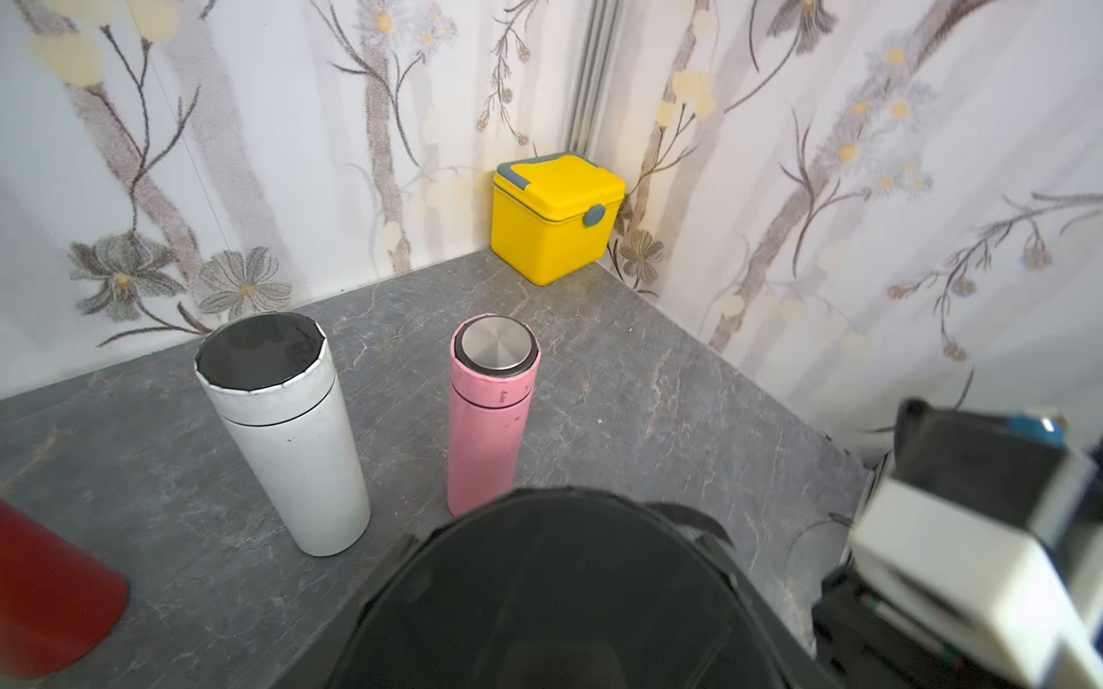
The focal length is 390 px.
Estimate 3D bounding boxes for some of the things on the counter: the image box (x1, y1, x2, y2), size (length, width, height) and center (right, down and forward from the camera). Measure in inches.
1. white thermos bottle: [195, 313, 370, 556]; [2.5, 2.3, 8.7]; [-7.3, 3.4, 11.7] in

